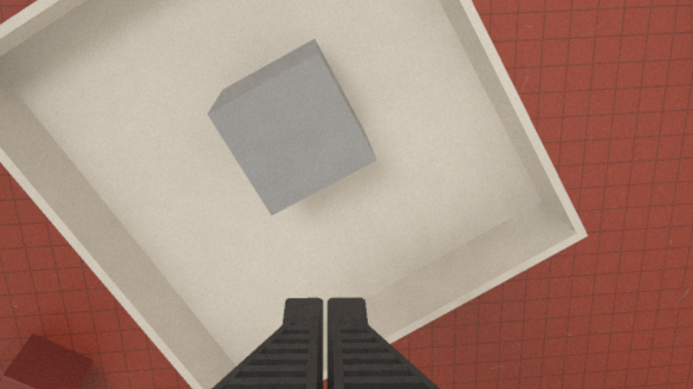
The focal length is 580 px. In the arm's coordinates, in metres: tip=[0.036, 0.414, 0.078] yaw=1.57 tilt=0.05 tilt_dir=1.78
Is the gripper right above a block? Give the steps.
Block: pixel (291, 128)
Where the gripper would land: (309, 132)
Gap right in the image ≈ -0.008 m
Gap up in the image ≈ 0.002 m
Image right, in the arm's axes = (cos(yaw), sin(yaw)) = (cos(1.57), sin(1.57)) = (0.001, 1.000)
Image up, in the arm's axes = (-sin(yaw), cos(yaw)) = (-1.000, 0.001)
Move = gap right × image right + gap up × image up = -0.008 × (0.001, 1.000) + 0.002 × (-1.000, 0.001) = (-0.002, -0.008) m
Goal = tip + move = (0.036, 0.414) + (-0.002, -0.008) = (0.034, 0.406) m
Distance to move = √((-0.002)² + (-0.008)²) = 0.008 m
Lined up (within 0.02 m)? 0.008 < 0.02, so yes
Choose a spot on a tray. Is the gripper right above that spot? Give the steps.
Tray: pixel (219, 15)
Where the gripper would land: (309, 132)
Gap right in the image ≈ -0.046 m
Gap up in the image ≈ 0.048 m
Image right, in the arm's axes = (cos(yaw), sin(yaw)) = (cos(1.57), sin(1.57)) = (0.001, 1.000)
Image up, in the arm's axes = (-sin(yaw), cos(yaw)) = (-1.000, 0.001)
Move = gap right × image right + gap up × image up = -0.046 × (0.001, 1.000) + 0.048 × (-1.000, 0.001) = (-0.048, -0.046) m
Goal = tip + move = (0.036, 0.414) + (-0.048, -0.046) = (-0.012, 0.368) m
Distance to move = √((-0.048)² + (-0.046)²) = 0.066 m
Lined up (within 0.02 m)? 0.066 ≥ 0.02, so no
